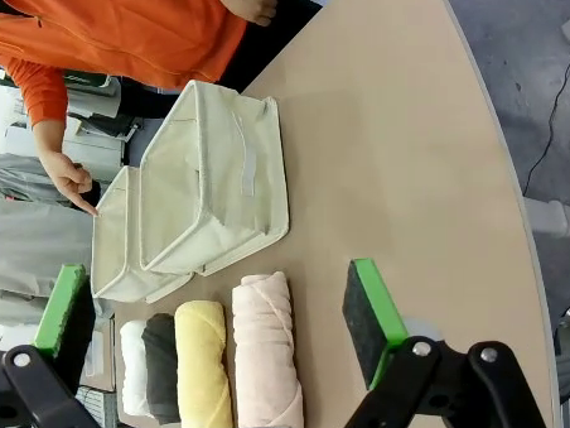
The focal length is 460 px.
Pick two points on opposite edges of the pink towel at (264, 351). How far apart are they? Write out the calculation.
Real size ≈ 7.3 cm
Edges: (234, 354), (294, 350)
Apparent size = sqrt((294 - 234)^2 + (354 - 350)^2) = 60 px
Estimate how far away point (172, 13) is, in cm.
81.2
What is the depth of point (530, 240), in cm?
30.6
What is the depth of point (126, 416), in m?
1.056
